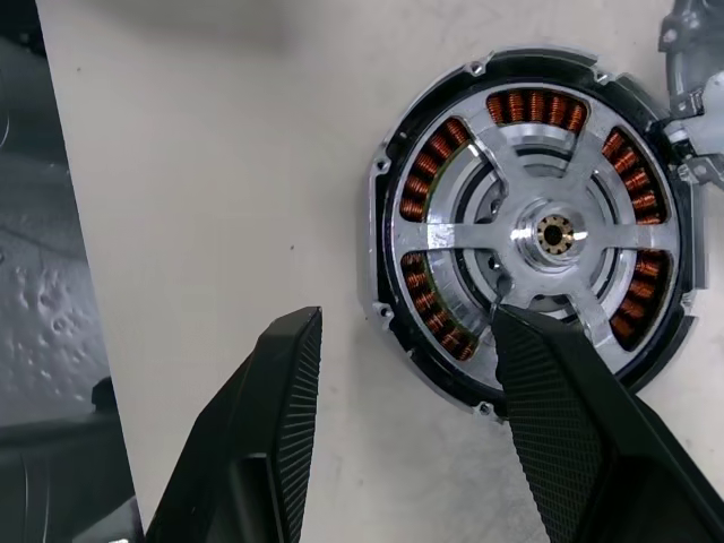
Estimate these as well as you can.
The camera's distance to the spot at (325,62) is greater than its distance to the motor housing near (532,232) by 1 inch.
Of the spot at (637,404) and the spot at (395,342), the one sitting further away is the spot at (395,342).
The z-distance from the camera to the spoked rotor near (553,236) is 5 inches.
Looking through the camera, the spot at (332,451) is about 5 inches away.
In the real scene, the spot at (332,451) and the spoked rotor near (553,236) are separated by 3 inches, point to point.
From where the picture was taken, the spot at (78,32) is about 5 inches away.
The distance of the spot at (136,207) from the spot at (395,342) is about 3 inches.
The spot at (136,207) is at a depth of 5 inches.
